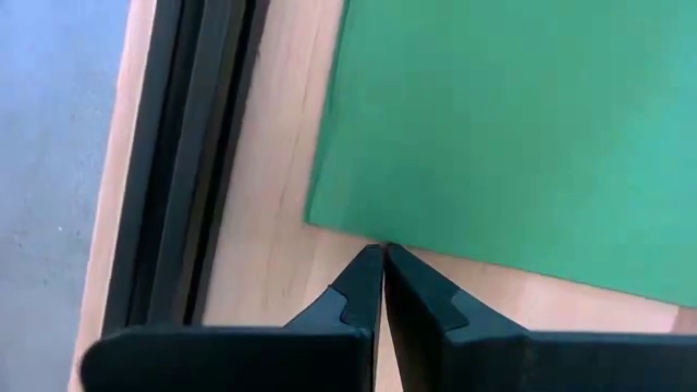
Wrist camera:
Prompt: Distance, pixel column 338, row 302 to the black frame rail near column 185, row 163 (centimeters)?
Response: about 5.9 cm

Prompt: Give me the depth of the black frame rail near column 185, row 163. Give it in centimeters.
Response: about 9.6 cm

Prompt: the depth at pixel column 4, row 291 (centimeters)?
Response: about 72.0 cm

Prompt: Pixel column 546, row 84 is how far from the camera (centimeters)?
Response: about 9.5 cm

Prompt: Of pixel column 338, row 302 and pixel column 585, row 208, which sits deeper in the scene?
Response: pixel column 585, row 208

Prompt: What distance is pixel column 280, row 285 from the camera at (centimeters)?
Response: about 10.6 cm

